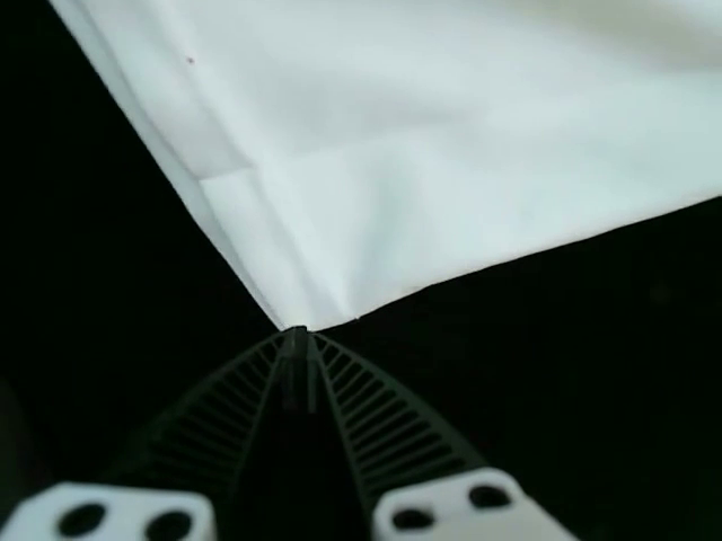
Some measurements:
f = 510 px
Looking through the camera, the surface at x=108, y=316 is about 166 mm away.
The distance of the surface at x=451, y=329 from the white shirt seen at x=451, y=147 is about 58 mm.
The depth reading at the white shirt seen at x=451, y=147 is 151 mm.
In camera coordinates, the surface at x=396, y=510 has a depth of 72 mm.
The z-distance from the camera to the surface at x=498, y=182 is 154 mm.
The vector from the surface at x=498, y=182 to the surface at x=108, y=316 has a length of 130 mm.
